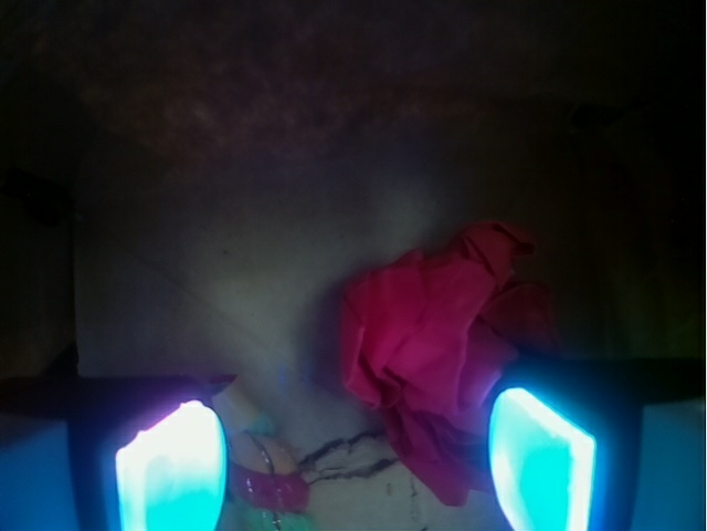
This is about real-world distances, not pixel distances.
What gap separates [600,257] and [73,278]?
0.525 ft

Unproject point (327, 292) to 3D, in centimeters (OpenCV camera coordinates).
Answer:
(-0.3, 0.6, 11.0)

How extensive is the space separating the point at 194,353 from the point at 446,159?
0.317ft

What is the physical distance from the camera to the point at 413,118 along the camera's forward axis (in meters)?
0.10

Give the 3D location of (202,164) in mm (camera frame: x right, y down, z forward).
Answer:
(-39, -31, 106)

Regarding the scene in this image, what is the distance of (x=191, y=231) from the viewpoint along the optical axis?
105 mm

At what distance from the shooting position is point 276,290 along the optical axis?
4.23 inches

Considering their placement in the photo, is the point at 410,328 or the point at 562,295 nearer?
the point at 410,328

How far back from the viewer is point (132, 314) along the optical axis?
4.04 inches

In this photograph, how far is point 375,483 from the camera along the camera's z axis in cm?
10.9

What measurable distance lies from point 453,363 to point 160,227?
0.09 metres

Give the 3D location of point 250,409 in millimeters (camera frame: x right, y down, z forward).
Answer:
(-25, 41, 106)

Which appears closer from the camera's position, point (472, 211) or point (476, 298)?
point (476, 298)

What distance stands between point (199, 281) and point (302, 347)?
0.04 meters

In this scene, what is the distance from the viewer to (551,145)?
11.2 cm

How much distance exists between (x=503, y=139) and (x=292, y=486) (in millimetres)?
123

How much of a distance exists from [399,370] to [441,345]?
0.034ft

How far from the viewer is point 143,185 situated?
0.340ft

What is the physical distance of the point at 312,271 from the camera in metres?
0.11

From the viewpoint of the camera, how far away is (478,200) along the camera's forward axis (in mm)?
117
